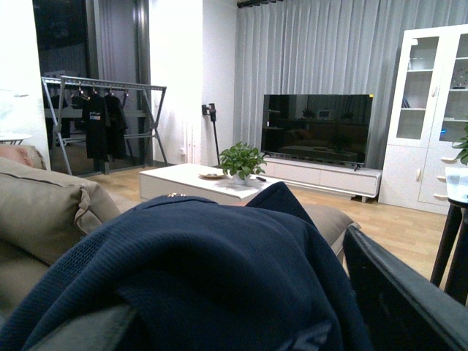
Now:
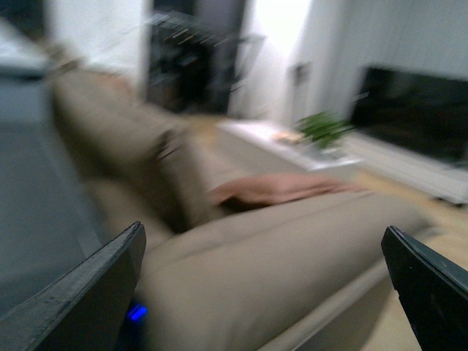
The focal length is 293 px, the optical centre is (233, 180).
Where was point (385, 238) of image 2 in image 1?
on the gripper
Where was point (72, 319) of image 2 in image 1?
on the gripper
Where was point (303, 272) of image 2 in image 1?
hidden
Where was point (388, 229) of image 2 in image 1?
on the gripper
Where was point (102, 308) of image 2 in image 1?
on the gripper
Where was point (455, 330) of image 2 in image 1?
on the gripper
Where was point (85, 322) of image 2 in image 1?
on the gripper
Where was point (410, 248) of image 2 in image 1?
on the gripper
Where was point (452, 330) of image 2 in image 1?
on the gripper
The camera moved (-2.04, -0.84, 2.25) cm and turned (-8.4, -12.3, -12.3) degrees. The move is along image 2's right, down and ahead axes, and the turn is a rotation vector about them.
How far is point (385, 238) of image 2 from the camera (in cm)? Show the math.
Match in image 1: it moves with the camera, so can't triangulate
Depth: about 9.8 cm
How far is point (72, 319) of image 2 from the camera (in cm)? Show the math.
Match in image 1: it moves with the camera, so can't triangulate
Depth: about 6.2 cm
